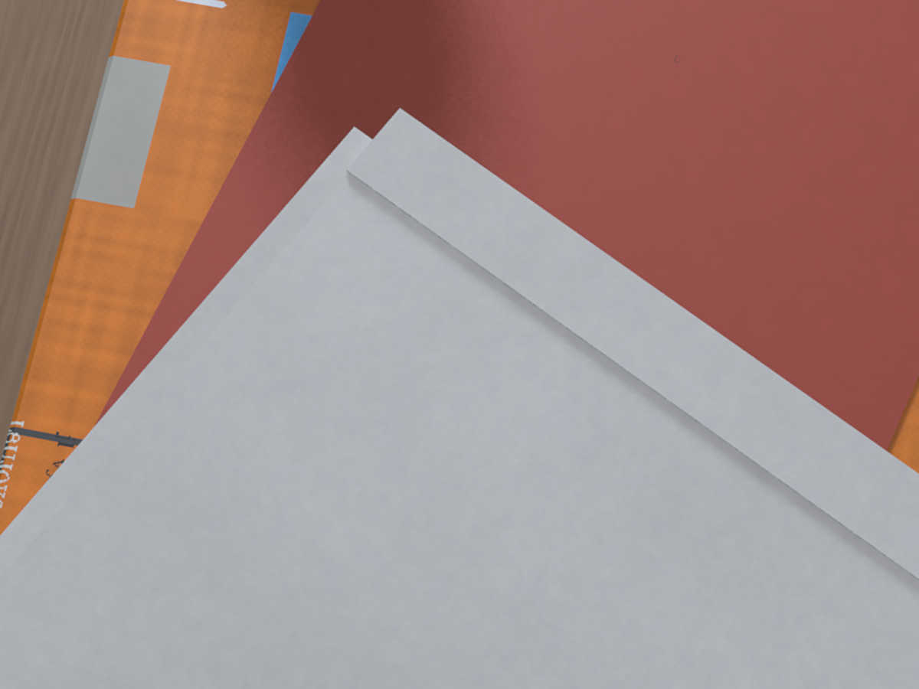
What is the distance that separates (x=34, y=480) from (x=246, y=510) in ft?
1.771

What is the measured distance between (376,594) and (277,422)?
2.8cm

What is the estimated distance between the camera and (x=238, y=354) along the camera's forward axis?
393 millimetres

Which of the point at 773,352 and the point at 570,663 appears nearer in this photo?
the point at 570,663

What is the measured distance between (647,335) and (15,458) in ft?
1.809

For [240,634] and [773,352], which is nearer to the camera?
[240,634]

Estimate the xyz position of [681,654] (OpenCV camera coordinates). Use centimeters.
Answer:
(3.0, 4.1, 37.8)

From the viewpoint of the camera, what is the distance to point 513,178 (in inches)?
37.29

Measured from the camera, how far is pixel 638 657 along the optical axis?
0.378 metres

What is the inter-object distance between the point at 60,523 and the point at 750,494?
0.094 meters

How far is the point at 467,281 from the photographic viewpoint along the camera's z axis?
397 mm

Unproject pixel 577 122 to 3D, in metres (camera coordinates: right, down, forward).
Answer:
(0.040, -0.075, 0.954)

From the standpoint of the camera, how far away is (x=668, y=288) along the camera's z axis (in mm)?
932

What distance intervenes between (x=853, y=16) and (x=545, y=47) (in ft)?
0.346

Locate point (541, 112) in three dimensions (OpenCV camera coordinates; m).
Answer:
(0.028, -0.078, 0.955)

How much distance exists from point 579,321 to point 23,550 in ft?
0.271

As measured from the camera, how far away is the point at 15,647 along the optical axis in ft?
1.244

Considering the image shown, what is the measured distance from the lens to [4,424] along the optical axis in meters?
1.913

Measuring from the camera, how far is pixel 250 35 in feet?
3.179

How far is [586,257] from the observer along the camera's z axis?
397mm
